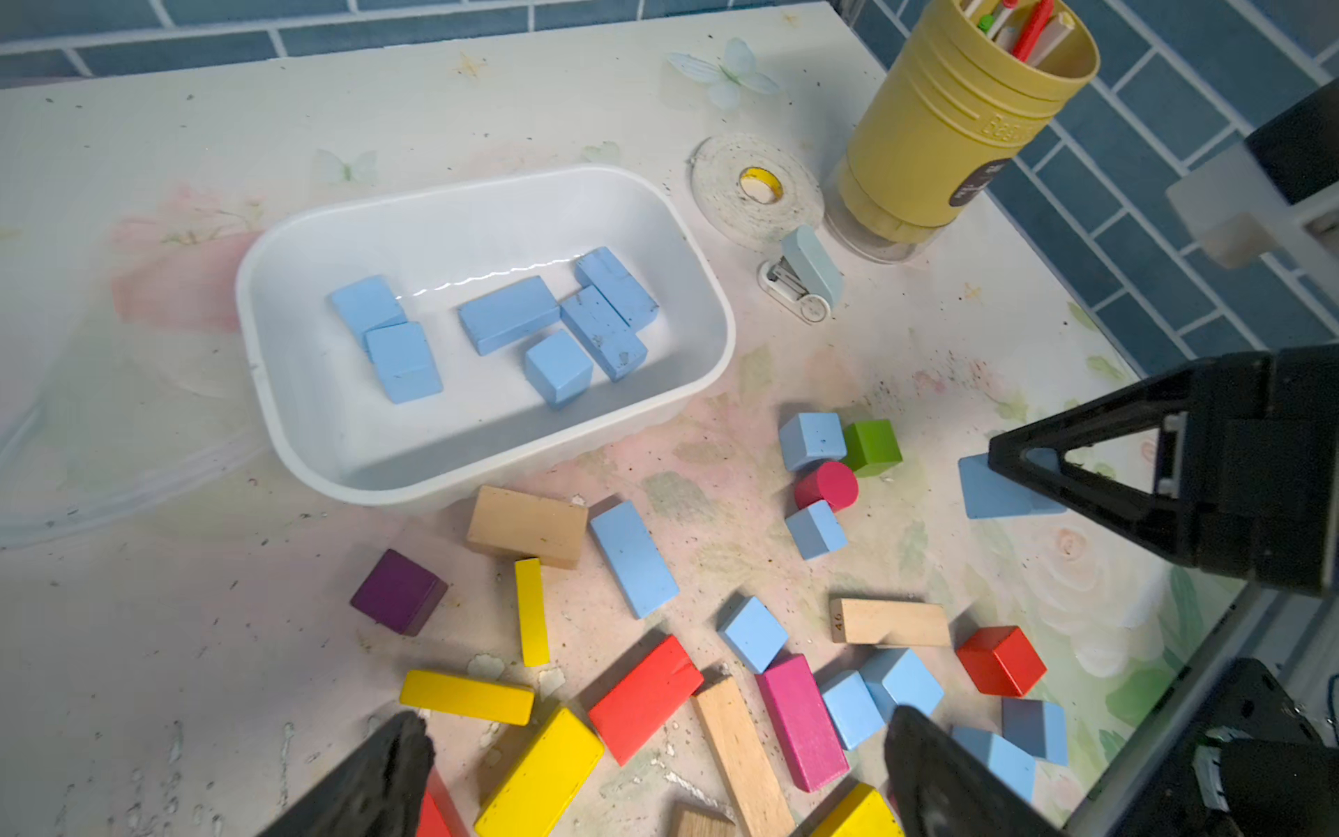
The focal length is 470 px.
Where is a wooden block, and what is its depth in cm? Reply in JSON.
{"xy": [518, 524], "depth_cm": 25.1}
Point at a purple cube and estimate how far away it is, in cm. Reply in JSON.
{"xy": [402, 591], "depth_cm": 22.9}
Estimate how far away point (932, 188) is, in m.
0.359
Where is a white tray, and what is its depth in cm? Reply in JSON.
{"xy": [453, 242], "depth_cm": 30.0}
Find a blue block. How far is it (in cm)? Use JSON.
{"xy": [621, 533], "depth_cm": 27.6}
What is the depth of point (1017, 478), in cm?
19.8
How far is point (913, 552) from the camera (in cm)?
33.3
